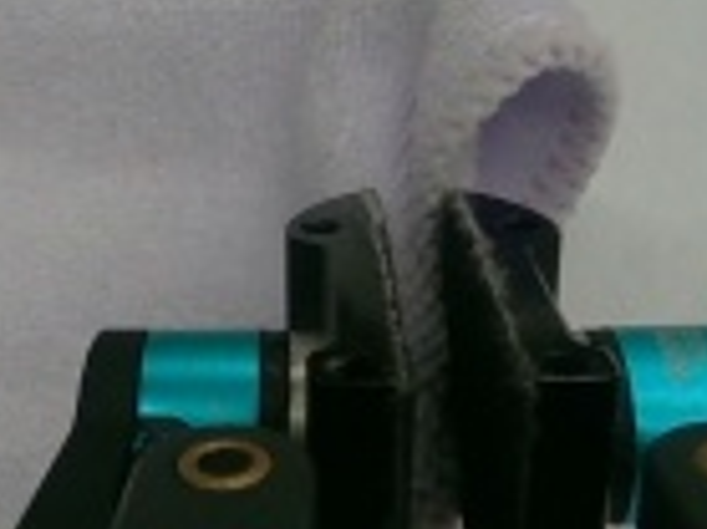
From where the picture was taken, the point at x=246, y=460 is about 7.2 cm away.
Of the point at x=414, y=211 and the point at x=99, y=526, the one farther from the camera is the point at x=414, y=211.
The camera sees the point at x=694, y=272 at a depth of 16.6 cm.
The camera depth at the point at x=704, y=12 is 19.6 cm.
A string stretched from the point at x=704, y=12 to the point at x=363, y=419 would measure 14.3 cm.
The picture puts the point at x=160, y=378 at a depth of 8.2 cm.
